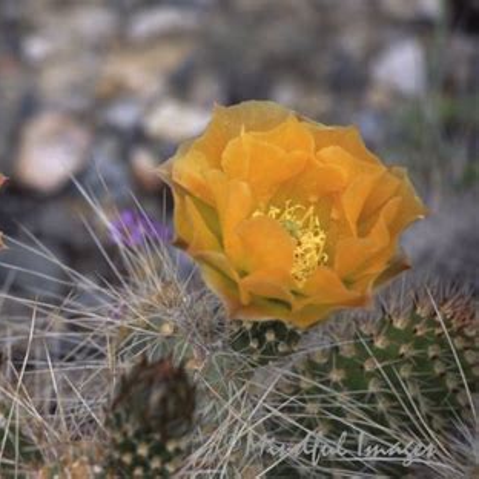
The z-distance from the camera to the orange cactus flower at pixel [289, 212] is 513 millimetres.
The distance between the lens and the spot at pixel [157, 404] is 448 millimetres.
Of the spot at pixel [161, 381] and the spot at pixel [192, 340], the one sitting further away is the spot at pixel [192, 340].
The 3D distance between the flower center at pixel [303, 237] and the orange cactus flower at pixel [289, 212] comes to 9 millimetres.
